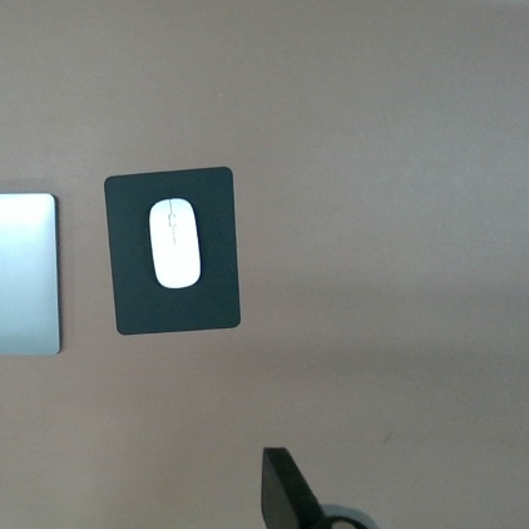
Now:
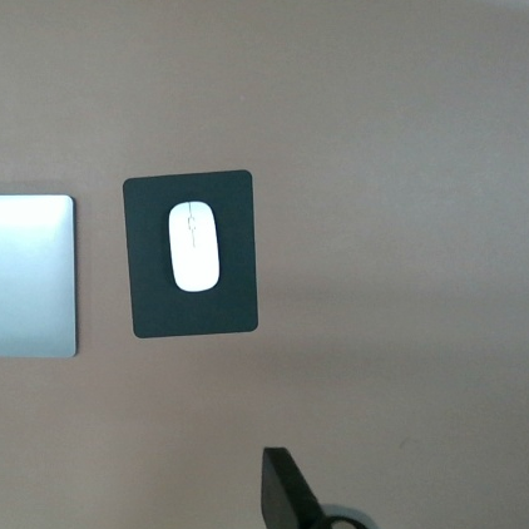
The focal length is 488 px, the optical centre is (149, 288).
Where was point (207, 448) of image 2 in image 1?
[191, 444]
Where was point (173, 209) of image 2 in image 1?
[154, 207]
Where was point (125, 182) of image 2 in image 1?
[107, 180]
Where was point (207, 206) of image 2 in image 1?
[187, 203]
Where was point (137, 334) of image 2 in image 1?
[120, 331]
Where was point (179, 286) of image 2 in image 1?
[161, 283]
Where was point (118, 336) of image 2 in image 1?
[102, 333]
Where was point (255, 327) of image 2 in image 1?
[237, 324]
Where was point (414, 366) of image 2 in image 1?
[397, 361]
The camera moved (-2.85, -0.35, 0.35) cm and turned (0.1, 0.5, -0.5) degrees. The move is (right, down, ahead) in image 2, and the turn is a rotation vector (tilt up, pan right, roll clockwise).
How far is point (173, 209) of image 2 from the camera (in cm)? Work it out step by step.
Same point in image 1: (154, 207)
Lens distortion: small
Corrected for the turn = (154, 207) rotated by (-0.1, -0.5, 0.5) degrees = (150, 208)
Parallax in x = 150 - 173 = -23 px
Pixels from centre = 150 - 149 = 1 px
Depth = (focal length * move right - pixels from centre * move ahead) / parallax = (488 * (-2.85) - 1 * 0.35) / (-23) = (-1390.8 - 0.35) / (-23) = -1391.15 / (-23) = 60.5 cm
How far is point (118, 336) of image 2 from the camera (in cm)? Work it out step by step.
Same point in image 1: (102, 333)
Lens distortion: small
Corrected for the turn = (102, 333) rotated by (-0.1, -0.5, 0.5) degrees = (97, 333)
Parallax in x = 97 - 118 = -21 px
Pixels from centre = 97 - 149 = -52 px
Depth = (focal length * move right - pixels from centre * move ahead) / parallax = (488 * (-2.85) - (-52) * 0.35) / (-21) = (-1390.8 - (-18.2)) / (-21) = -1372.6 / (-21) = 65.4 cm
